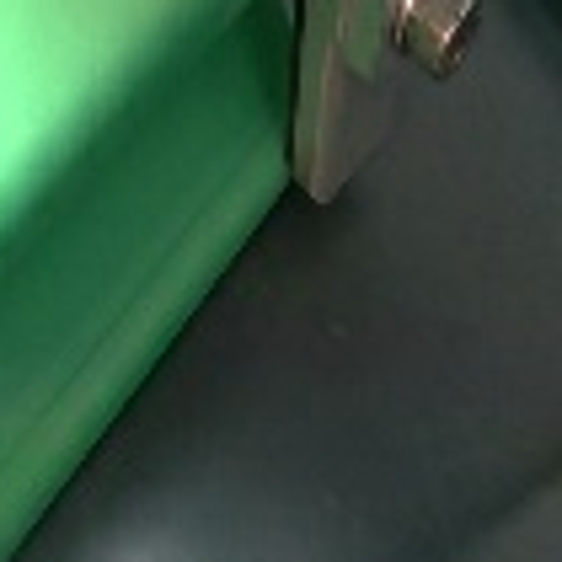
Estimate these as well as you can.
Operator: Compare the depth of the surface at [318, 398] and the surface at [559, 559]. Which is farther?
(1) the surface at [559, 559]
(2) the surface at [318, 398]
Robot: (2) the surface at [318, 398]
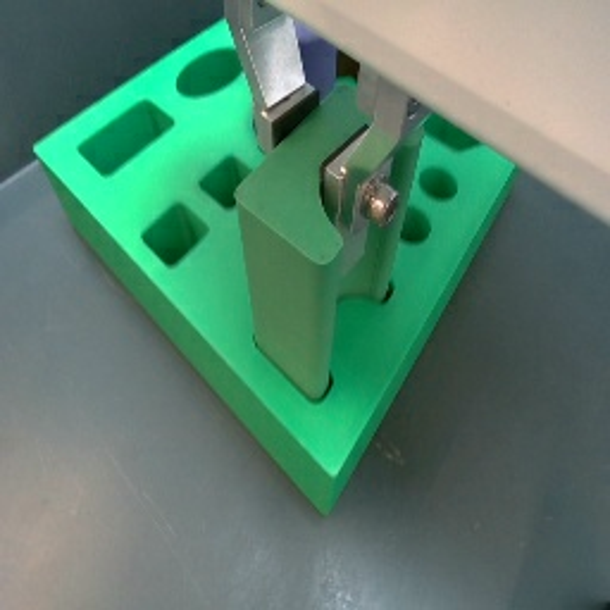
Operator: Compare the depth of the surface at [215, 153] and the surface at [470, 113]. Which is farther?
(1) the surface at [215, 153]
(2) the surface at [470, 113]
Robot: (1) the surface at [215, 153]
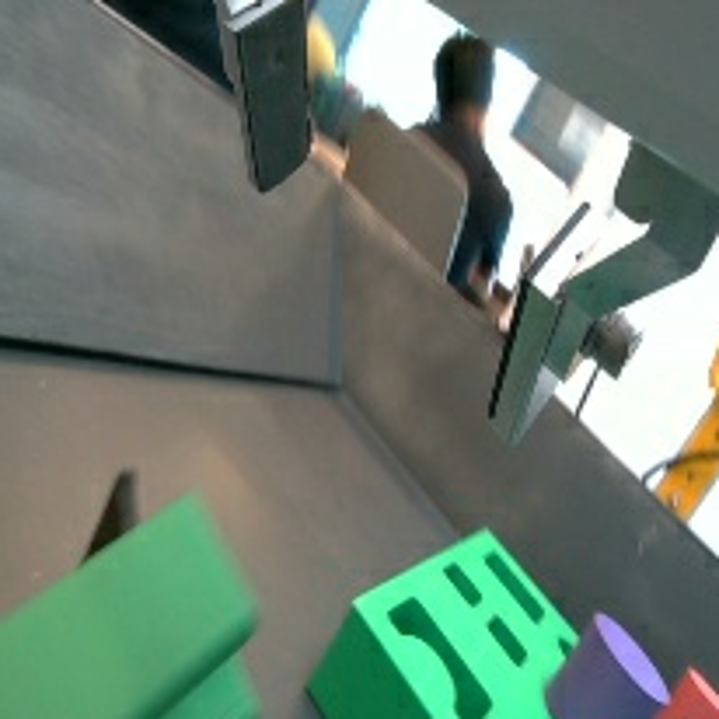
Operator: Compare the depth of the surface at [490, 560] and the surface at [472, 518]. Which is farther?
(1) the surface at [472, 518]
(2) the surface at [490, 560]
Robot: (1) the surface at [472, 518]
